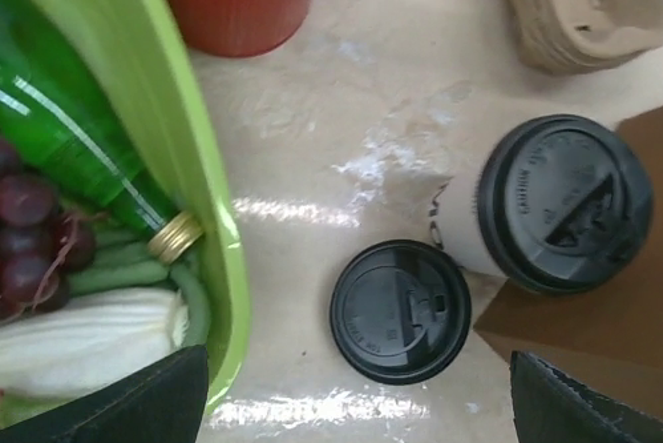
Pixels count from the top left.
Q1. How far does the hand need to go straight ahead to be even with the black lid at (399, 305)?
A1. 131 millimeters

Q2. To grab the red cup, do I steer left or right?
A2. left

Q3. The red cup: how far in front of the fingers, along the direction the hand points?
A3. 189 millimeters

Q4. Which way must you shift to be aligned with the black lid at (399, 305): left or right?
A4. right

